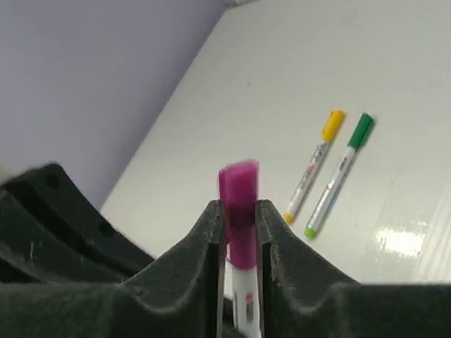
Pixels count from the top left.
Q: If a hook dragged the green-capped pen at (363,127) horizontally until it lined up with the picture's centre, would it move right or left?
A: left
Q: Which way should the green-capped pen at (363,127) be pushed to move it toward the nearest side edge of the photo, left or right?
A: right
